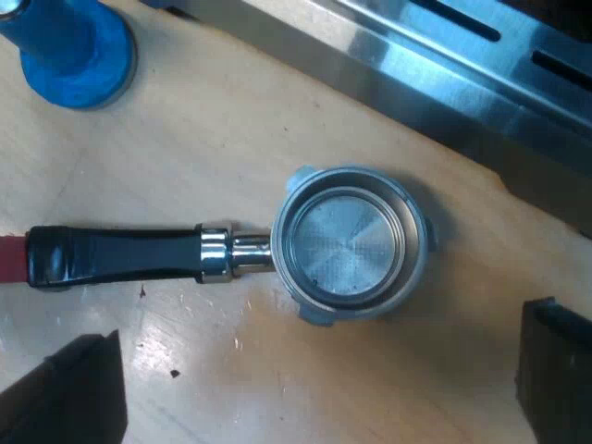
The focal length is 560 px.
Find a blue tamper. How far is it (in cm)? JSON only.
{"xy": [74, 46], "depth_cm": 23.3}
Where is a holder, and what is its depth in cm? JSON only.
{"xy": [351, 242], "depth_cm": 23.1}
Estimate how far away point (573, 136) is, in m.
0.197
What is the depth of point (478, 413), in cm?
24.7
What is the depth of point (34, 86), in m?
0.253
